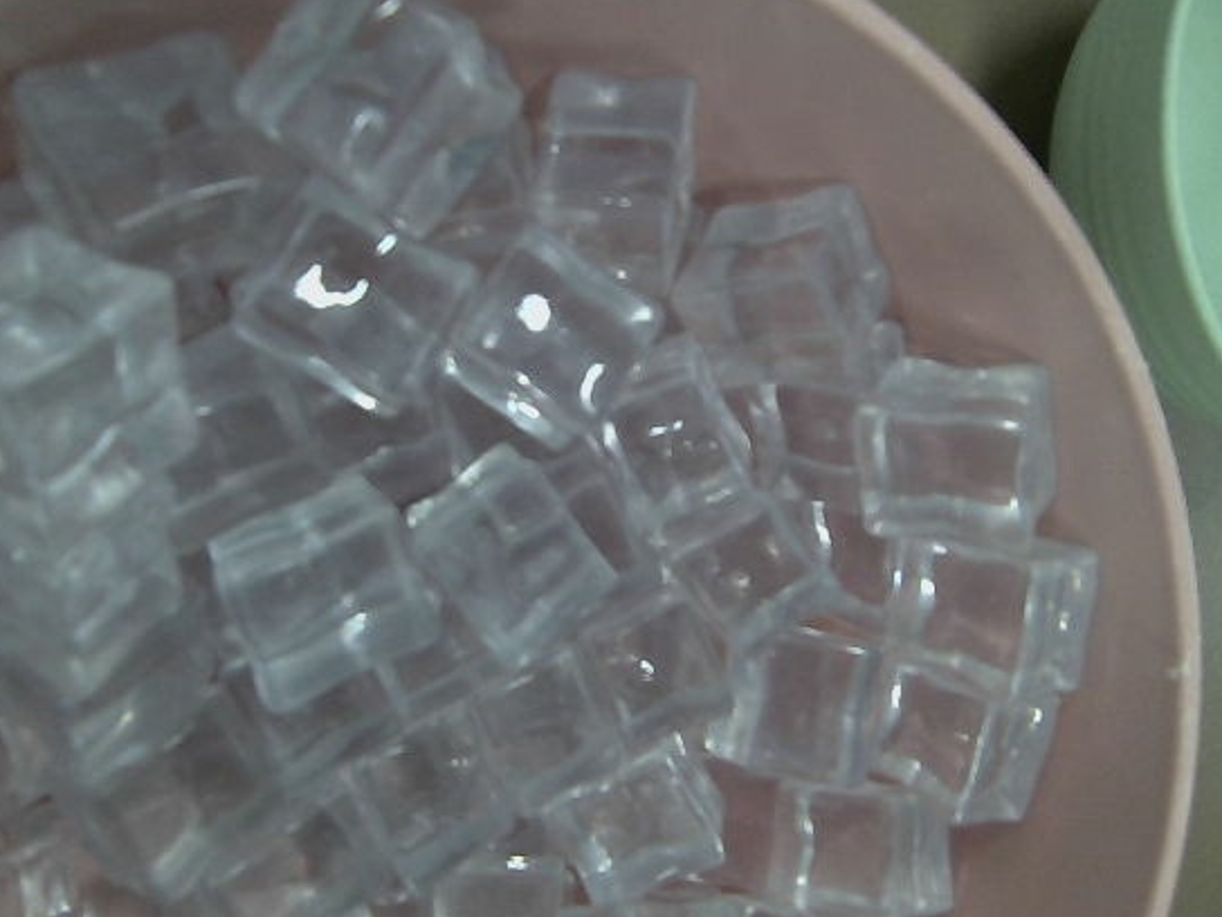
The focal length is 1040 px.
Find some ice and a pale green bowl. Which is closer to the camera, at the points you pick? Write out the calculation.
Ice: pixel (376, 84), depth ≈ 12.3 cm
Pale green bowl: pixel (1198, 297), depth ≈ 19.5 cm
Depths: 12.3 < 19.5
Closer to the camera: ice
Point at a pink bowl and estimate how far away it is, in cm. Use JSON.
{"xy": [818, 91], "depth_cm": 14.1}
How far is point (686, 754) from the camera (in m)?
0.18
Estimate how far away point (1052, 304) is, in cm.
14.7
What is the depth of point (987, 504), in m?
0.15
